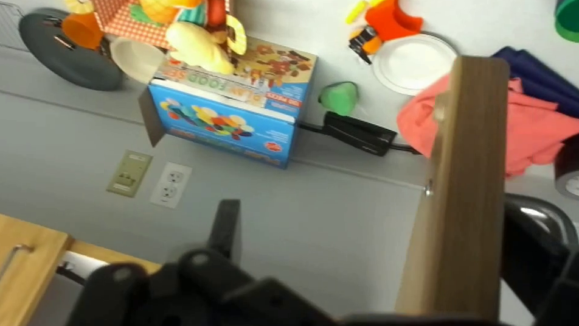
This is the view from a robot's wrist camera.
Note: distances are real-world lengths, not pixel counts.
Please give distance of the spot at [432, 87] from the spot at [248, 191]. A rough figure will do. Roughly 449 millimeters
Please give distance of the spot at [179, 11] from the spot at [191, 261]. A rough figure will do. Roughly 733 millimeters
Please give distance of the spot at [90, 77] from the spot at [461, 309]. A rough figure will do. Roughly 1170 millimeters
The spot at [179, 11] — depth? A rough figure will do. Roughly 767 millimeters
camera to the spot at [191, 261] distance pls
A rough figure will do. Roughly 113 millimeters
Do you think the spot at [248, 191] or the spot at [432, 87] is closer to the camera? The spot at [432, 87]
